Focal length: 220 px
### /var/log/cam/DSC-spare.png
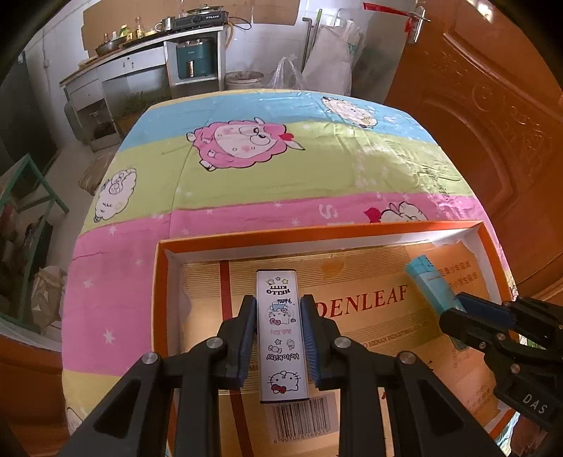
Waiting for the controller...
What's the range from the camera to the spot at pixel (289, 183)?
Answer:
19.2 cm
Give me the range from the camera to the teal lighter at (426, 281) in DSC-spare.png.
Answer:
12.8 cm
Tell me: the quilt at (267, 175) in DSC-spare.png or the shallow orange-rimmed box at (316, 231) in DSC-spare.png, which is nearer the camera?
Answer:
the shallow orange-rimmed box
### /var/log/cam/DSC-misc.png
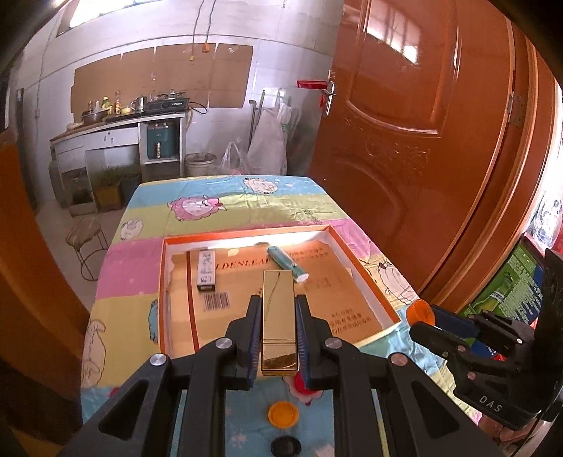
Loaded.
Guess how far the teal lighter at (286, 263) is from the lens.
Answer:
33.2 cm
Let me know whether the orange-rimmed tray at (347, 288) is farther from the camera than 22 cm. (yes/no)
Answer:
yes
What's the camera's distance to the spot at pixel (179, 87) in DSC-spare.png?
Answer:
102.7 cm
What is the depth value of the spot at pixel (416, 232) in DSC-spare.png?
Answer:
15.3 cm
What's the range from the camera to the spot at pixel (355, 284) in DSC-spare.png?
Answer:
14.5 cm
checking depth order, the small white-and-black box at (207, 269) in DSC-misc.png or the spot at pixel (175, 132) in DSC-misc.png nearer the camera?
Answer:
the small white-and-black box at (207, 269) in DSC-misc.png
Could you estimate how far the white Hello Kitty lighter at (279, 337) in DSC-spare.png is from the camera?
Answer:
10.7 cm
